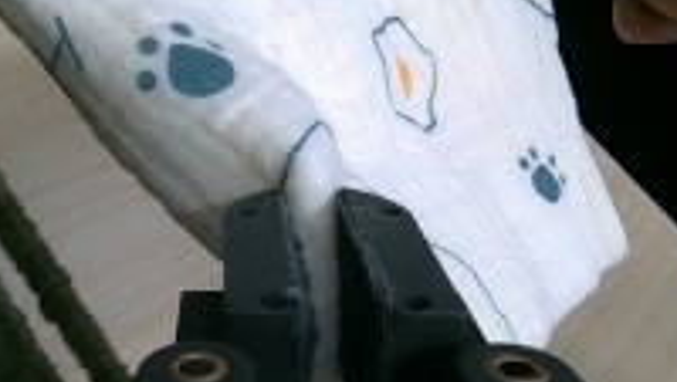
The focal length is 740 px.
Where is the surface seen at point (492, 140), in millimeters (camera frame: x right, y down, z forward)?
(38, -13, 193)

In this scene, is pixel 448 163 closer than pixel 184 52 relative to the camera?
No

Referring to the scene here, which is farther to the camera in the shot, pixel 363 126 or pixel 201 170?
pixel 363 126

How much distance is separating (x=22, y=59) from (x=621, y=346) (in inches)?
16.11

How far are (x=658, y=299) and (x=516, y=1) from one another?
404 mm

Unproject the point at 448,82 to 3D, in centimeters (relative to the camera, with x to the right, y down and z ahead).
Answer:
(2.7, -2.7, 18.8)

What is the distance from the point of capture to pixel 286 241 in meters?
0.093

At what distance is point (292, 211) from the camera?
0.112 metres

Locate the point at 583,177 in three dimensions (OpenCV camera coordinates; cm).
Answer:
(6.7, -0.4, 21.3)

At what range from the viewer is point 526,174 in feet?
0.650

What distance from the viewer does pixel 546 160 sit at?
0.205 metres

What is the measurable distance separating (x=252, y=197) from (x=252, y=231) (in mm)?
14

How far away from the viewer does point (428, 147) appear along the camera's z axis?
0.587 feet

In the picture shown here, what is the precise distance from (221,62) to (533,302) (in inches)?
4.07

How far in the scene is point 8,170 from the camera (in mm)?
342

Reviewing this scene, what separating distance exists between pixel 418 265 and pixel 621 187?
0.558 metres

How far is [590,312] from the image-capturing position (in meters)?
0.502

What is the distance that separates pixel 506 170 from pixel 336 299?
10.0cm

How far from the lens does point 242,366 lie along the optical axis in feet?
0.230

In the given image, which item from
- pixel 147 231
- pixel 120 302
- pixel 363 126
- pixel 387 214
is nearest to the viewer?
pixel 387 214

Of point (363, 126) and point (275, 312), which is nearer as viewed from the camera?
point (275, 312)

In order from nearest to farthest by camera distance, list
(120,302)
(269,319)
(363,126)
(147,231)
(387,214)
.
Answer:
(269,319) → (387,214) → (363,126) → (120,302) → (147,231)

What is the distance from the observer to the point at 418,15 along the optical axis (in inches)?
7.35
